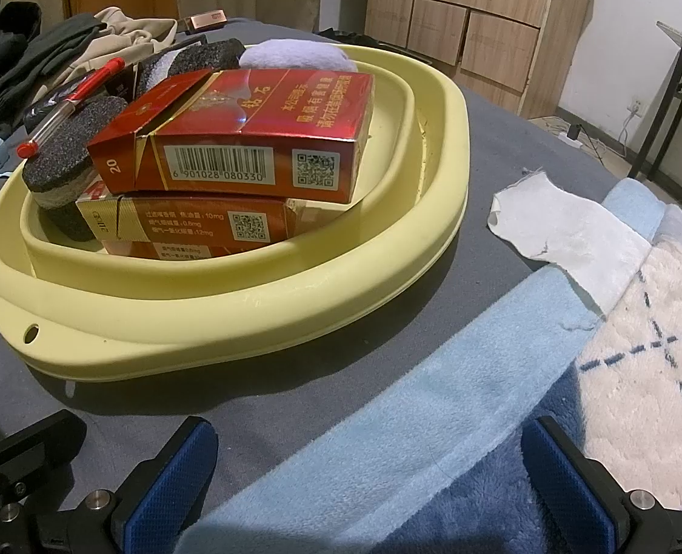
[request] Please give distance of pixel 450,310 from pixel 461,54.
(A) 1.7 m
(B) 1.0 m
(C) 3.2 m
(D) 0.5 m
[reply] (A) 1.7 m
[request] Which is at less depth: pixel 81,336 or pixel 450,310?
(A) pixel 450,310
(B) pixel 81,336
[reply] (B) pixel 81,336
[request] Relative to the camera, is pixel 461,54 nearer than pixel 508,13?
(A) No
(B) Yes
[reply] (A) No
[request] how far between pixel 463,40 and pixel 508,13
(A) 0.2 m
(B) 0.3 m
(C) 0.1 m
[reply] (B) 0.3 m
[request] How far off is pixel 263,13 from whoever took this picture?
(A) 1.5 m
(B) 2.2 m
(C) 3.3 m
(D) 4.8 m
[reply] (A) 1.5 m
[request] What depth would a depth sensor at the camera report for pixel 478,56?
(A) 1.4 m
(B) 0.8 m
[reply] (A) 1.4 m
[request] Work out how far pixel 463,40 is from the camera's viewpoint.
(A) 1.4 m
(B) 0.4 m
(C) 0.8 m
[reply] (A) 1.4 m
